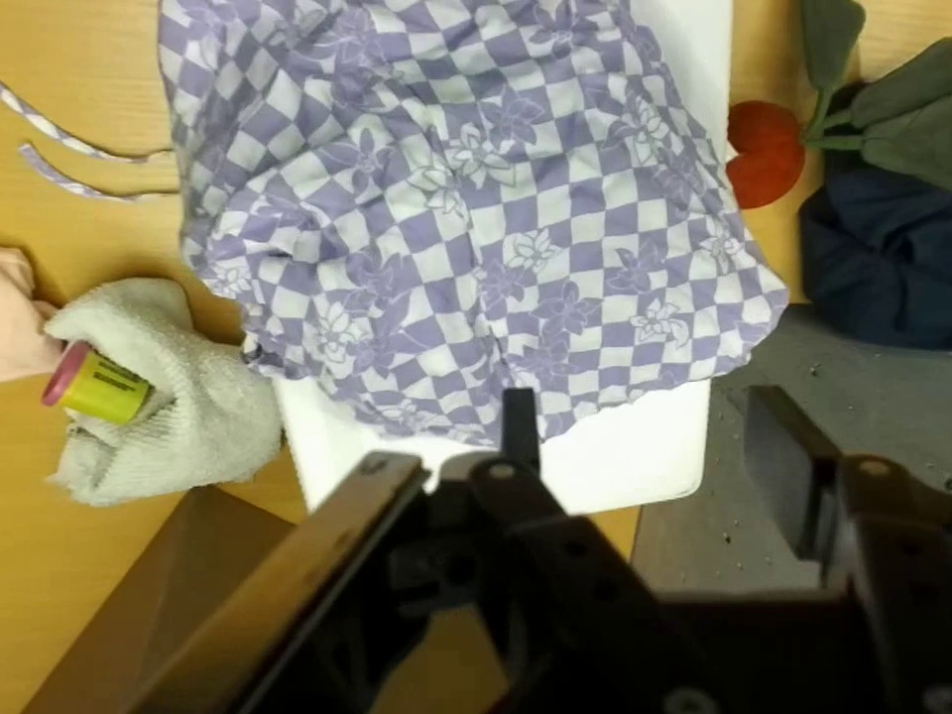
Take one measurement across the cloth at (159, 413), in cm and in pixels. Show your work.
Real size: about 15.7 cm
Edge pixels: (134, 278), (174, 491)
Apparent size = sqrt((174 - 134)^2 + (491 - 278)^2) = 217 px
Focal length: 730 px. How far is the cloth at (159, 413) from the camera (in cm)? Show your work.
Distance = focal length * real size / apparent size = 730 * 15.7 / 217 = 52.8 cm
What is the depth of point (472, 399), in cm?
34.1
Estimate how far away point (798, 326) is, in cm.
61.3
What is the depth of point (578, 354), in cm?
34.8
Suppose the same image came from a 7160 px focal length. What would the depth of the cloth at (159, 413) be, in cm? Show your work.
Distance = focal length * real size / apparent size = 7160 * 15.7 / 217 = 518.0 cm
